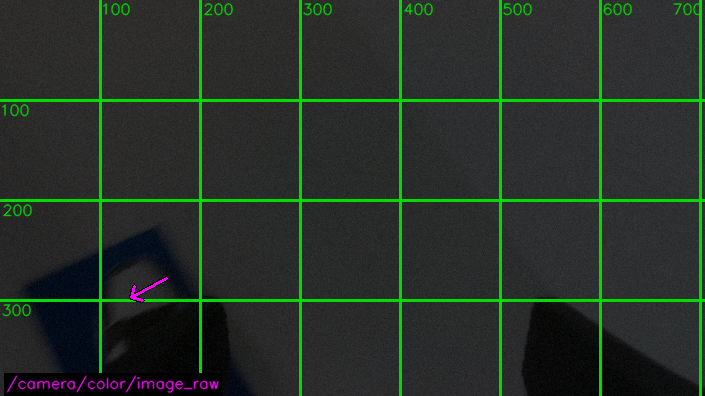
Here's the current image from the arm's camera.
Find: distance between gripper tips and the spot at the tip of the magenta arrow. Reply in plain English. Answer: Looks like 30.8 cm.
